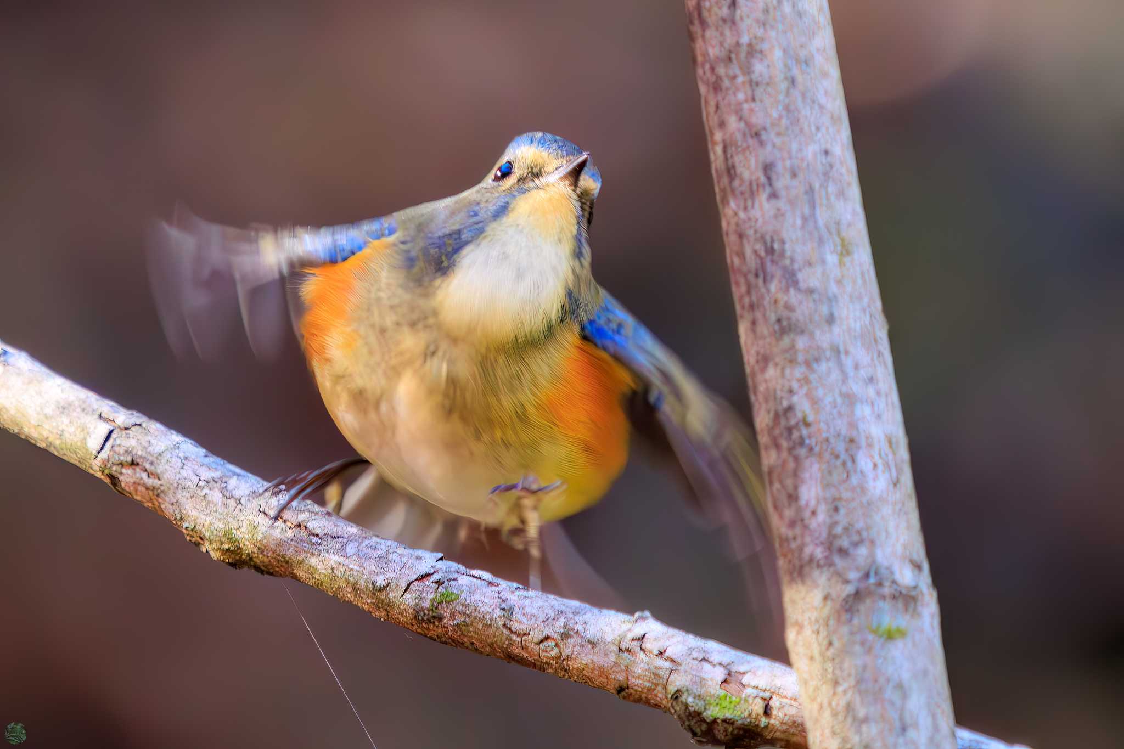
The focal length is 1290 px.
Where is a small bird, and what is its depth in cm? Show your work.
Pixel: (478, 348)
Endpoints: (176, 218), (757, 478)
Size in the image = √((757 − 176)² + (478 − 218)²) = 637 px
Physical size ≈ 14.5 cm
Depth = focal length × physical size ÷ size in the image = 1290 × 14.5 ÷ 637 = 29.4 cm
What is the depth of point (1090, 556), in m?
0.409
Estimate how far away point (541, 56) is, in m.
0.429
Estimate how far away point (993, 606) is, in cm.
42.0
